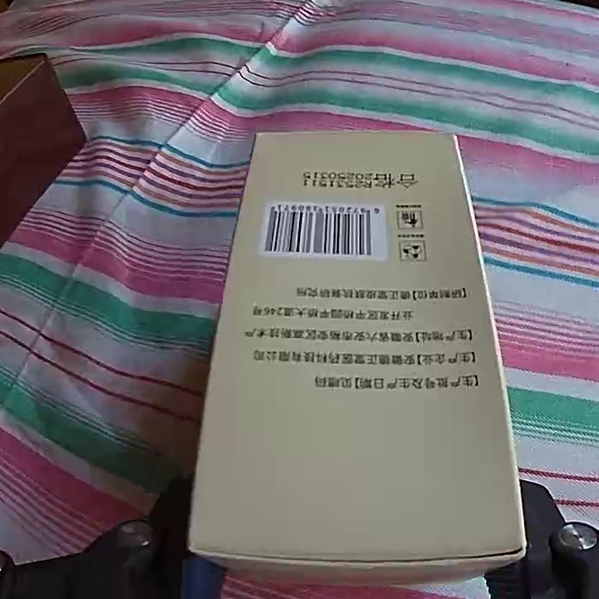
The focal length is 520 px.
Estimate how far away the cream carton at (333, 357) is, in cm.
8.5
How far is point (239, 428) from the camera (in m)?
0.07
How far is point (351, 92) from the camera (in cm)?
23.6
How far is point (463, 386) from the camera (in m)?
0.08
